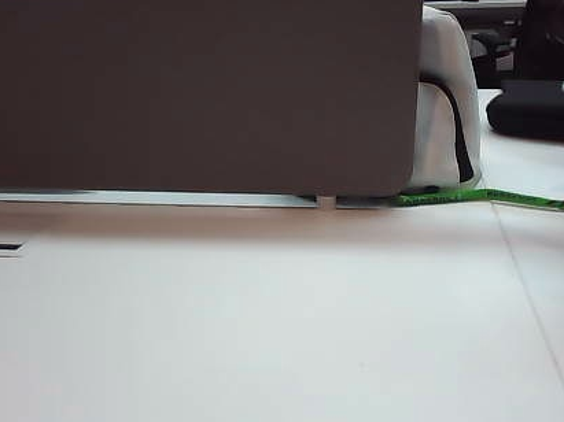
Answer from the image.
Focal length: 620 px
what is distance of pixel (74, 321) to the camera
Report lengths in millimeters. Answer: 541 mm.
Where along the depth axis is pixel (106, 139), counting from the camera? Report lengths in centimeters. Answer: 75.2 cm.
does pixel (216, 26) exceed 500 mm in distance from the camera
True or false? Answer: True.
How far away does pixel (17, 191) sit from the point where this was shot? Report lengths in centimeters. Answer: 83.7 cm.
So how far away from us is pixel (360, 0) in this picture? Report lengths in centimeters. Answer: 65.1 cm.
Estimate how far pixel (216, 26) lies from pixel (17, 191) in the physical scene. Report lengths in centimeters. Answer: 36.0 cm.
